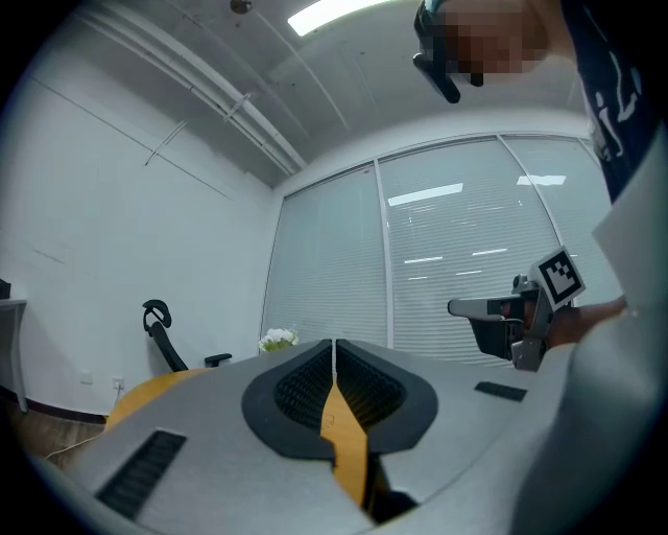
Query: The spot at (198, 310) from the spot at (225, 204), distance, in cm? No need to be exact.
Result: 105 centimetres
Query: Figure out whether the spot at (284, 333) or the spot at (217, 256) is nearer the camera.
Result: the spot at (284, 333)
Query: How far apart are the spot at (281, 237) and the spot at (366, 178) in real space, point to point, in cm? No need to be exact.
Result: 99 centimetres
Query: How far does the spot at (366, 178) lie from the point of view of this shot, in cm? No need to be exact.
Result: 123 centimetres
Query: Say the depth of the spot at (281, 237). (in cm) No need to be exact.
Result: 154 centimetres
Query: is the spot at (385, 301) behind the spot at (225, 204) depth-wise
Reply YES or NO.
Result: NO
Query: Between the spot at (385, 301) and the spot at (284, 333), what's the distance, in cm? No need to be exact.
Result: 58 centimetres
